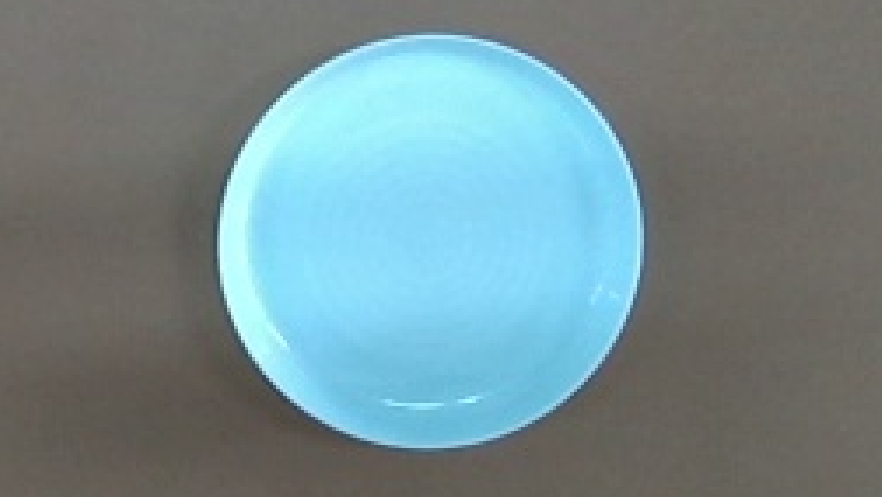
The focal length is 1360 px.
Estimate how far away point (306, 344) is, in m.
0.61
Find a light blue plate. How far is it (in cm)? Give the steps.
Position in the image: (432, 222)
Endpoints: (218, 241), (642, 241)
Size in the image = 642 - 218 = 424 px
Physical size ≈ 18.6 cm
Depth = focal length · physical size / size in the image = 1360 · 18.6 / 424 = 59.7 cm
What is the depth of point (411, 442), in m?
0.61
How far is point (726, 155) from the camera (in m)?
0.60
